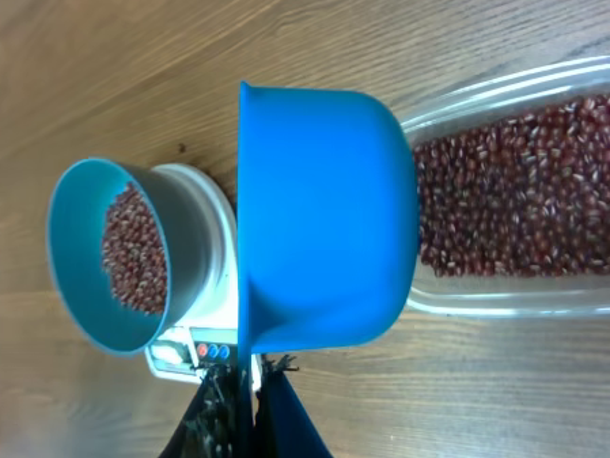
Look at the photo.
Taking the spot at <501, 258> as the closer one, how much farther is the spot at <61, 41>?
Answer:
231 millimetres
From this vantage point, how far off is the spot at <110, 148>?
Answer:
483 millimetres
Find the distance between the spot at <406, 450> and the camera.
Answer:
354 millimetres
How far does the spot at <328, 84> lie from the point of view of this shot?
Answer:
344 millimetres
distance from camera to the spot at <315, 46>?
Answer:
345 millimetres
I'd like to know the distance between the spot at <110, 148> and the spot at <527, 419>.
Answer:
463 millimetres
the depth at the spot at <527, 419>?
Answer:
308 millimetres
